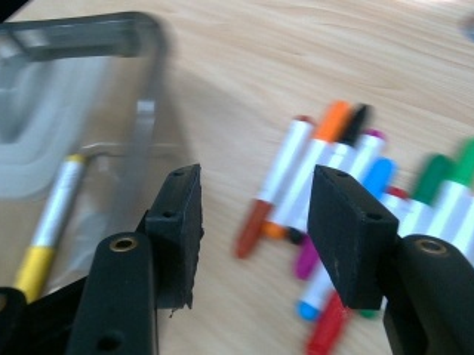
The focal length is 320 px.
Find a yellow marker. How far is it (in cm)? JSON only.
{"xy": [36, 265], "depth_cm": 26.4}
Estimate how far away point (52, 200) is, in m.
0.29
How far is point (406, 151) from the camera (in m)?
0.26
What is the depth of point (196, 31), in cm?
37.6
